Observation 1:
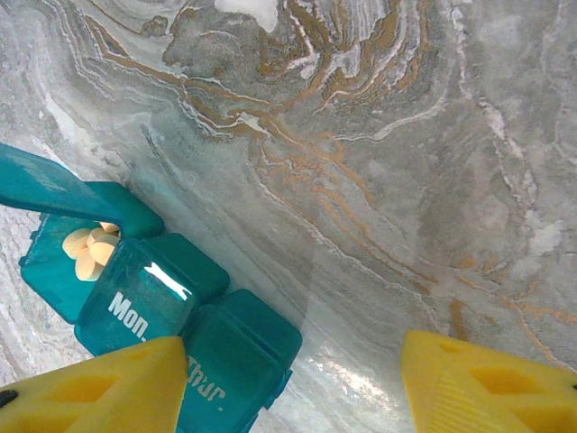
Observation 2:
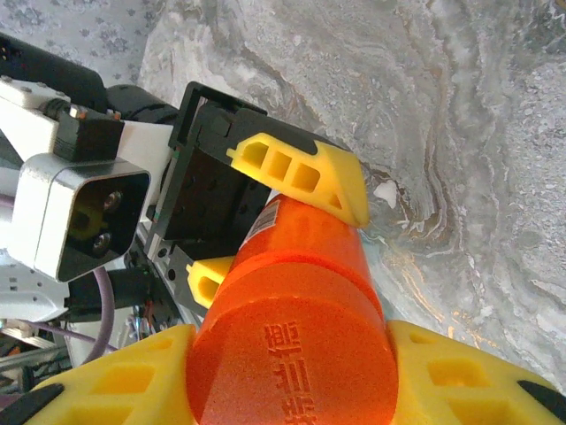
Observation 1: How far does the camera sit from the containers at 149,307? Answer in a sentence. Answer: That's 0.098 metres.
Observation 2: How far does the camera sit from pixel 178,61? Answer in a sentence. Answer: It's about 0.507 metres away.
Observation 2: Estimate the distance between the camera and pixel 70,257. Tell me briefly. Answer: Roughly 0.122 metres.
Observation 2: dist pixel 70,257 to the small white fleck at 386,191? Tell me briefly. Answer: approx 0.217 metres
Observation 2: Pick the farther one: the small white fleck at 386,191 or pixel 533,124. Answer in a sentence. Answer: The small white fleck at 386,191 lies farther out.
